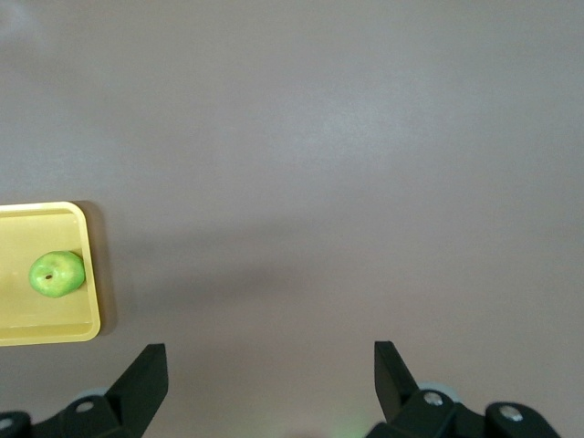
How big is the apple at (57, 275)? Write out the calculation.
Actual span ≈ 8.2 cm
Opposite edges: (57, 251), (57, 297)
Apparent span = 297 - 251 = 46 px
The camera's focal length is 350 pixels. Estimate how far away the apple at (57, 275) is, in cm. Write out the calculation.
Distance = focal length · actual span / apparent span = 350 · 8.2 / 46 = 62.4 cm
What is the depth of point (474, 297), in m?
0.660
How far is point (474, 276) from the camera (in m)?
0.654
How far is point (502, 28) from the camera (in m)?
0.589
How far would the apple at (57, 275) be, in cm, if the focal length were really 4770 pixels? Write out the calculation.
Distance = focal length · actual span / apparent span = 4770 · 8.2 / 46 = 850.3 cm
